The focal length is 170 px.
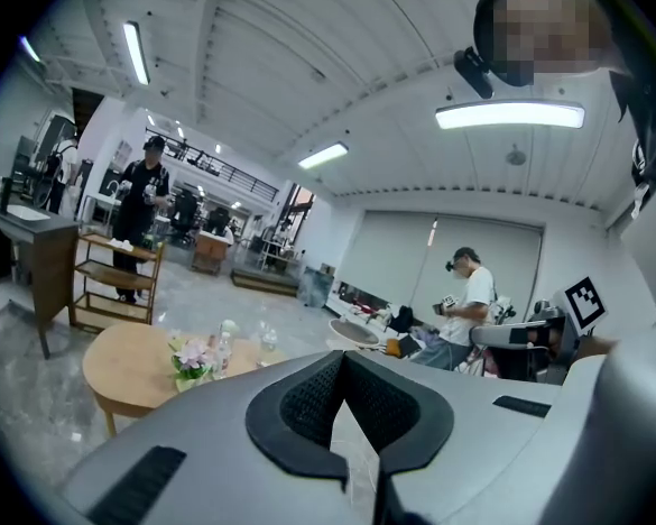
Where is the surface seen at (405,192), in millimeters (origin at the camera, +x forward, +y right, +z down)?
(2930, 1458, -1352)

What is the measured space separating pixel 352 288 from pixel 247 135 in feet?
12.611

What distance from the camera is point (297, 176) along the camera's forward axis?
375.8 centimetres

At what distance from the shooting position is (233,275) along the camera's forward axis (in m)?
3.274

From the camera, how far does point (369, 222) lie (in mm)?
3681

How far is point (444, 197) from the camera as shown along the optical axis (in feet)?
7.713

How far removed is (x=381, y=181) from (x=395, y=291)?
6.841 feet

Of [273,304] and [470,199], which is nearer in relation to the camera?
[470,199]

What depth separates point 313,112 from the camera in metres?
1.879

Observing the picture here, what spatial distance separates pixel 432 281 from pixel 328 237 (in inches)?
105.32

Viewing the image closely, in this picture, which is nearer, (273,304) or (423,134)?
(423,134)

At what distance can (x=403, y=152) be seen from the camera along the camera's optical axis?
1997 mm

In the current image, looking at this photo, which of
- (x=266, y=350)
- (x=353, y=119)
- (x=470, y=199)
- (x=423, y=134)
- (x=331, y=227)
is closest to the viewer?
(x=266, y=350)

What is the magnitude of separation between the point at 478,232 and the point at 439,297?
48.16 inches

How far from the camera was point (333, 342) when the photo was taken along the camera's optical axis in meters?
1.837

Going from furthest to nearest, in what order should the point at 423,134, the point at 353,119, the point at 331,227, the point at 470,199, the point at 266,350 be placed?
the point at 331,227 > the point at 470,199 > the point at 353,119 > the point at 423,134 > the point at 266,350

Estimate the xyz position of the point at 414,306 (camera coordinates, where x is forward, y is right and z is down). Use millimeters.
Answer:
(2598, 1449, 746)

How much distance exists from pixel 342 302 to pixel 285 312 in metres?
1.270

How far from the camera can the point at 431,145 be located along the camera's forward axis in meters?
1.645

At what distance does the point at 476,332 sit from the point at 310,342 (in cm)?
213.7

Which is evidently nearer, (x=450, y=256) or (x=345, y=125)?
(x=345, y=125)

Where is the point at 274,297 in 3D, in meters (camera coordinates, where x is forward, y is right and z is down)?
(3.249, -1.064, 0.692)

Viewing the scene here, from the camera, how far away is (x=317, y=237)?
4604mm
